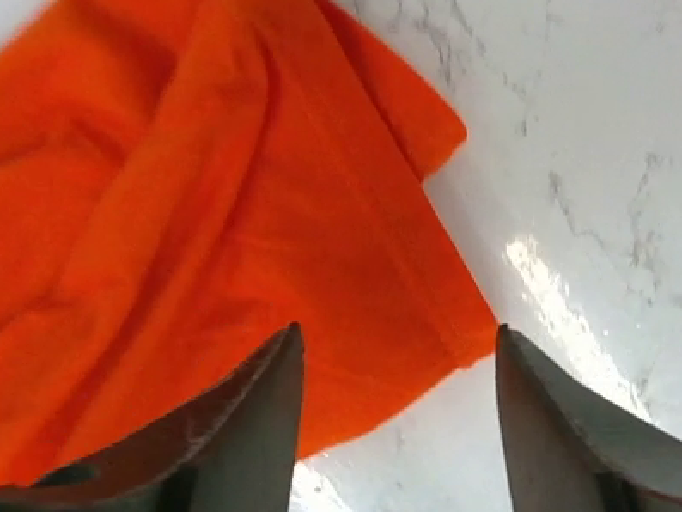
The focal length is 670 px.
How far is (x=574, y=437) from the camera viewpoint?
0.279 feet

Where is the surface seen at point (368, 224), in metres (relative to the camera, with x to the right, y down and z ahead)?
(0.008, -0.009, 0.200)

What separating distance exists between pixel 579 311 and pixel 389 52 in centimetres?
10.1

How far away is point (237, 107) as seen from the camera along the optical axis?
0.193 metres

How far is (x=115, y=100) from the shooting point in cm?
20.9

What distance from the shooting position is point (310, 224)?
0.666 ft

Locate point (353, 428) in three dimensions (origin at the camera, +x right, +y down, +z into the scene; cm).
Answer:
(0.4, 5.4, 21.0)

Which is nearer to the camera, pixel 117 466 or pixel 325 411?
pixel 117 466

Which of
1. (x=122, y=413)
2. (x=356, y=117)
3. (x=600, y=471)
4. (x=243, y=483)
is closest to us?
(x=600, y=471)

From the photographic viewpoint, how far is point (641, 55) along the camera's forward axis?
0.657 ft

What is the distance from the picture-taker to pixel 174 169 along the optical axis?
196mm

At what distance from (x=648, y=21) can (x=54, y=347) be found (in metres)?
0.211

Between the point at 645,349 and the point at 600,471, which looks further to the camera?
the point at 645,349

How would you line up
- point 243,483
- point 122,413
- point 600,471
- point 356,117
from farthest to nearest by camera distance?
point 122,413
point 356,117
point 243,483
point 600,471

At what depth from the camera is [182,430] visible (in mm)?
94

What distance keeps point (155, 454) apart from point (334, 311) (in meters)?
0.121

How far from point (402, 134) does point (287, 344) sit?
0.296ft

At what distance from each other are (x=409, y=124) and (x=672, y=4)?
0.090 meters

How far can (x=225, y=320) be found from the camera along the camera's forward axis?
0.700 feet

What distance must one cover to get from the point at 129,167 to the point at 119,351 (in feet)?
0.190

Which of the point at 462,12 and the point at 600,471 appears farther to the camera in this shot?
the point at 462,12

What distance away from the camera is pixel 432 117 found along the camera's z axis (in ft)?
0.659

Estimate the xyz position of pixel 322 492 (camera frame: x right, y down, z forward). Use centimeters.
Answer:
(-0.6, 7.9, 22.6)
